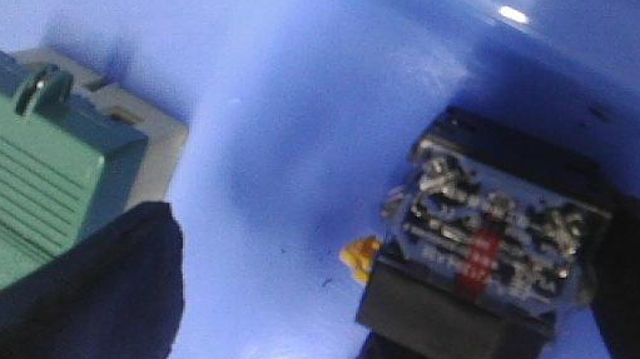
<question>The green block near (61,164) sideways from the fingers: how far?</question>
<answer>54mm to the left, roughly.</answer>
<question>What's the range from the camera to the green block near (61,164)?</question>
<answer>It's roughly 106mm from the lens.</answer>
